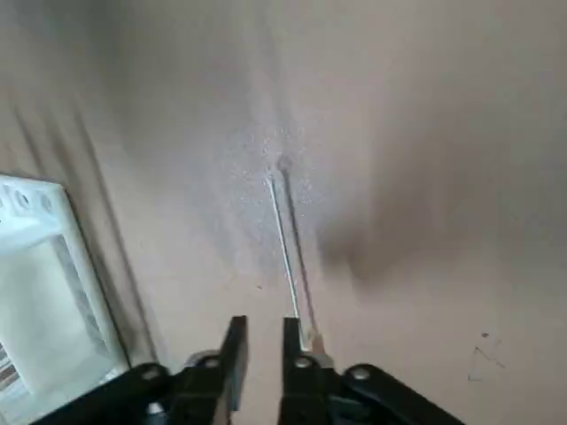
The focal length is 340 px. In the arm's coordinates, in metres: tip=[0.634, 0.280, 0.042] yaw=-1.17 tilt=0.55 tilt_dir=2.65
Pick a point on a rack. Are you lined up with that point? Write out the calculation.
Rack: at (35, 284)
Where the gripper would land: (299, 286)
Gap right in the picture ≈ -0.223 m
Gap up in the picture ≈ -0.055 m
Picture right, in the arm's axes = (cos(yaw), sin(yaw)) = (cos(-1.17), sin(-1.17)) = (0.390, -0.921)
Picture up, in the arm's axes = (-sin(yaw), cos(yaw)) = (0.921, 0.390)
Move = gap right · picture right + gap up · picture up = -0.223 · (0.390, -0.921) + (-0.055) · (0.921, 0.390) = (-0.138, 0.184) m
Goal = tip + move = (0.634, 0.280) + (-0.138, 0.184) = (0.496, 0.464) m
Distance to move = √((-0.138)² + 0.184²) = 0.230 m
Lined up (within 0.02 m)? 0.230 ≥ 0.02, so no
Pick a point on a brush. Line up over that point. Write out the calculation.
Brush: at (286, 240)
Where the gripper would land: (299, 286)
Gap right in the picture ≈ -0.007 m
Gap up in the picture ≈ 0.028 m
Picture right, in the arm's axes = (cos(yaw), sin(yaw)) = (cos(-1.17), sin(-1.17)) = (0.390, -0.921)
Picture up, in the arm's axes = (-sin(yaw), cos(yaw)) = (0.921, 0.390)
Move = gap right · picture right + gap up · picture up = -0.007 · (0.390, -0.921) + 0.028 · (0.921, 0.390) = (0.023, 0.017) m
Goal = tip + move = (0.634, 0.280) + (0.023, 0.017) = (0.657, 0.297) m
Distance to move = √(0.023² + 0.017²) = 0.029 m
Lined up before the move (within 0.02 m)? 0.029 ≥ 0.02, so no
